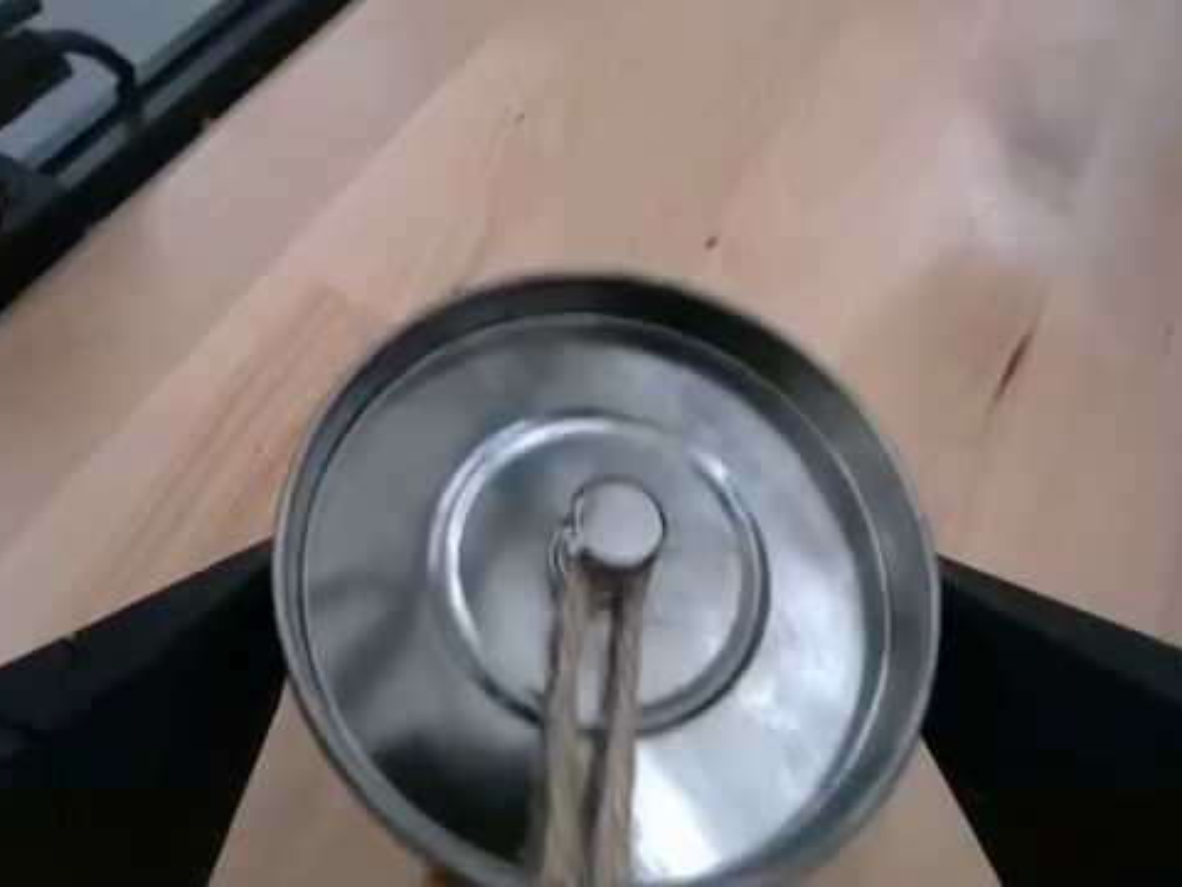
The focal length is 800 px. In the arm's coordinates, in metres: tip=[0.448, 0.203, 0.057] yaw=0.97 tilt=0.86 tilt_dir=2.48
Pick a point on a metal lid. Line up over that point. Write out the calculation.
Metal lid: at (614, 533)
Where the gripper would land: (598, 576)
Offset right in the picture ≈ -0.002 m
Offset up in the picture ≈ -0.004 m
Picture right, in the arm's axes = (cos(yaw), sin(yaw)) = (cos(0.97), sin(0.97)) = (0.565, 0.825)
Picture up, in the arm's axes = (-sin(yaw), cos(yaw)) = (-0.825, 0.565)
Move = offset right × picture right + offset up × picture up = -0.002 × (0.565, 0.825) + (-0.004) × (-0.825, 0.565) = (0.002, -0.004) m
New position = tip + move = (0.448, 0.203) + (0.002, -0.004) = (0.450, 0.199) m
Distance to move = √(0.002² + (-0.004)²) = 0.004 m
Lined up before the move (within 0.02 m)? 0.004 < 0.02, so yes
